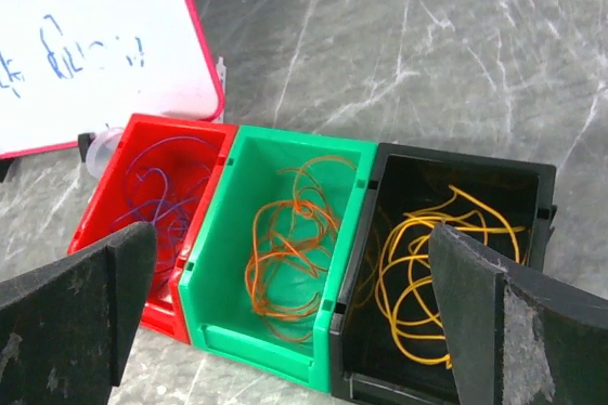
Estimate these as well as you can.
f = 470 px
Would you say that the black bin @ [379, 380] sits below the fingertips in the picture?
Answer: Yes.
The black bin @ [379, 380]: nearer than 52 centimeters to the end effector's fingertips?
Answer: Yes.
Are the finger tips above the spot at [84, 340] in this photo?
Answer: Yes.
